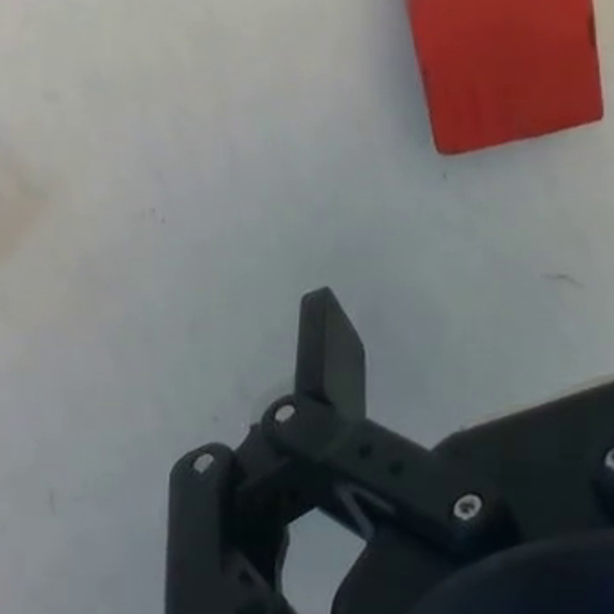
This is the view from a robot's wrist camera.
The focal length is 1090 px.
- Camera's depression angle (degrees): 57°
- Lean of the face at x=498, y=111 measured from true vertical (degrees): 86°
